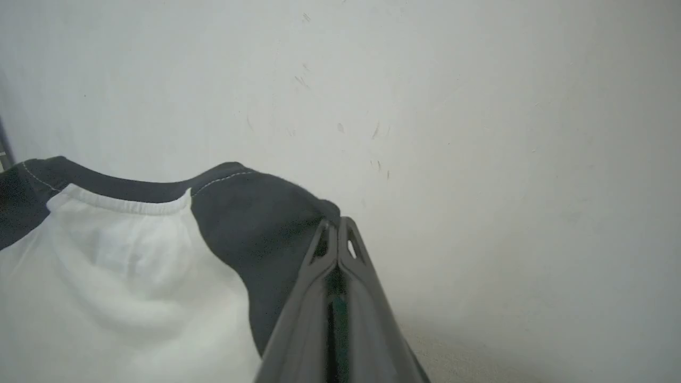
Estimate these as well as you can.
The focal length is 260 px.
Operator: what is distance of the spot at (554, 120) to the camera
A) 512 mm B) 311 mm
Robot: B
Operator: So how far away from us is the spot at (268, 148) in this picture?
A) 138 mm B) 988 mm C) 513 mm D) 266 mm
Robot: C
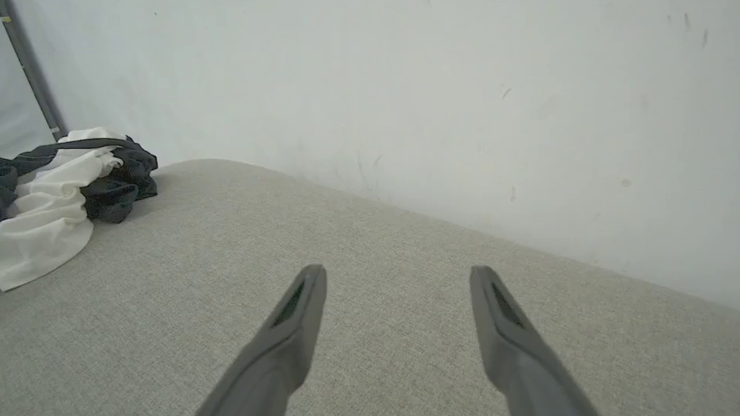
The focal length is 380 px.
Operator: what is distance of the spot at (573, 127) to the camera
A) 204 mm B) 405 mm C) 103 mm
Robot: B
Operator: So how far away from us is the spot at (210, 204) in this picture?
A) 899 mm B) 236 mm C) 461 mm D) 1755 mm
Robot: C
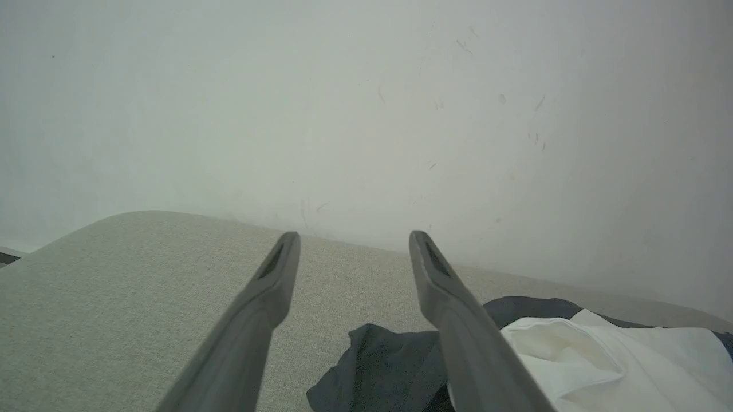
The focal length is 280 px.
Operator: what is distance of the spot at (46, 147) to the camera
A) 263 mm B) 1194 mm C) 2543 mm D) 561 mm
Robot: D
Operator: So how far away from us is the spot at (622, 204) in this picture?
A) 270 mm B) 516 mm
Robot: B
